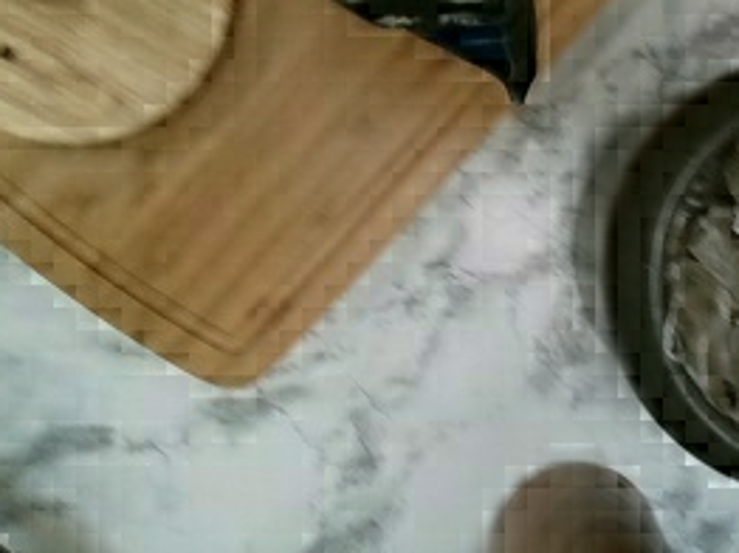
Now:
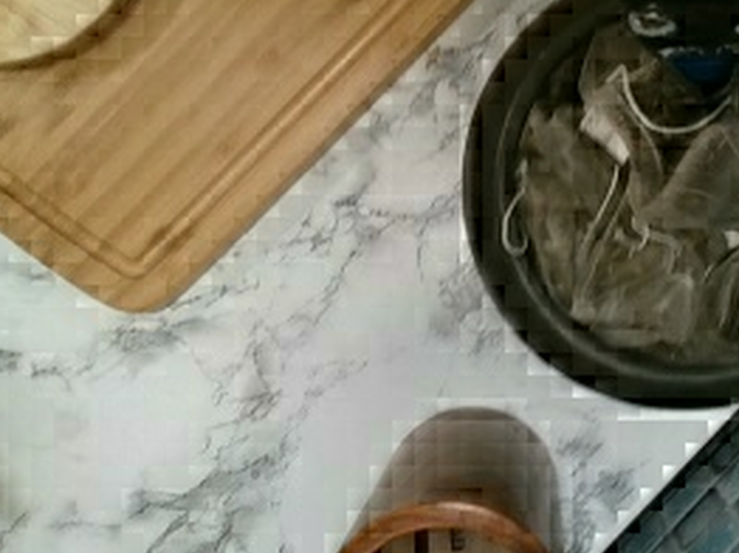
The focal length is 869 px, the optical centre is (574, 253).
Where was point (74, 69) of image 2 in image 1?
[164, 137]
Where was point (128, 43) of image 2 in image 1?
[218, 110]
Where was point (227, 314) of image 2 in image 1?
[322, 380]
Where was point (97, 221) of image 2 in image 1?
[192, 297]
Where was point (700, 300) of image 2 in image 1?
out of view
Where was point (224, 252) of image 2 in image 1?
[317, 320]
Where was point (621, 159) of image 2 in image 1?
out of view
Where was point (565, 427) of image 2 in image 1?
[662, 478]
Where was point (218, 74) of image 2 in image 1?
[310, 144]
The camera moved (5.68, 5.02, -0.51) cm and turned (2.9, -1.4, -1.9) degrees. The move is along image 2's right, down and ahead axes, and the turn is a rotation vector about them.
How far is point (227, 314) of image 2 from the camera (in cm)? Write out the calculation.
Match in image 1: (322, 380)
Lens distortion: small
Corrected for the turn = (322, 380) rotated by (-2.9, 1.4, 1.9) degrees = (338, 416)
Shift in x = 338 - 227 = 111 px
Pixels from centre = 338 - 574 = -236 px
Depth = (focal length * move right - pixels from centre * move ahead) / shift = (869 * 5.68 - (-236) * (-0.51)) / 111 = (4935.92 - 120.36) / 111 = 4815.56 / 111 = 43.4 cm
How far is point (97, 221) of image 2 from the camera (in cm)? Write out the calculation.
Match in image 1: (192, 297)
Lens distortion: small
Corrected for the turn = (192, 297) rotated by (-2.9, 1.4, 1.9) degrees = (214, 328)
Shift in x = 214 - 97 = 117 px
Pixels from centre = 214 - 574 = -360 px
Depth = (focal length * move right - pixels from centre * move ahead) / shift = (869 * 5.68 - (-360) * (-0.51)) / 117 = (4935.92 - 183.6) / 117 = 4752.32 / 117 = 40.6 cm
